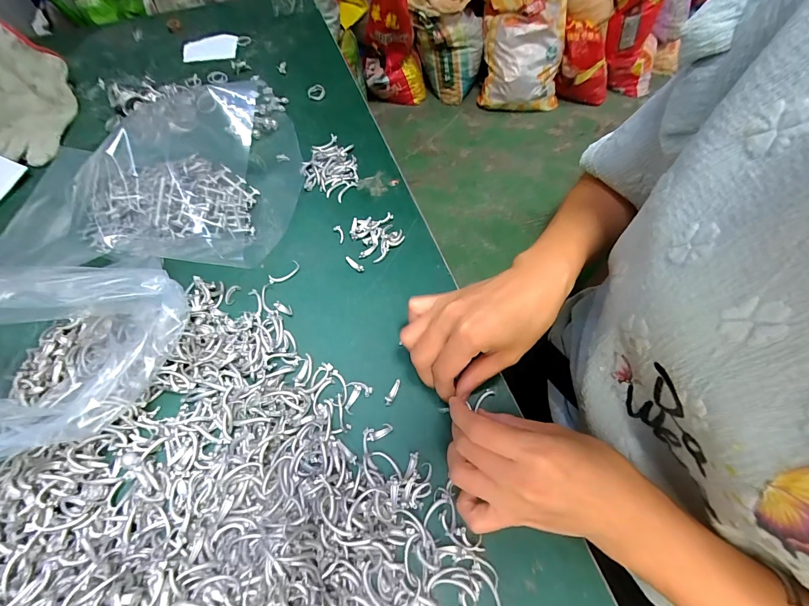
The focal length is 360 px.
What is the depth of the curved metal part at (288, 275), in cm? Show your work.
Edge pixels: (269, 283), (299, 265)
Actual span: about 3.4 cm
Span in pixels = sqrt((299 - 269)^2 + (283 - 265)^2) = 35 px
Depth = focal length * actual span / span in pixels = 360 * 3.4 / 35 = 35.0 cm
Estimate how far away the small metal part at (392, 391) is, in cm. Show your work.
Edge pixels: (400, 380), (385, 404)
Actual span: about 2.2 cm
Span in pixels = sqrt((400 - 385)^2 + (404 - 380)^2) = 28 px
Depth = focal length * actual span / span in pixels = 360 * 2.2 / 28 = 28.3 cm
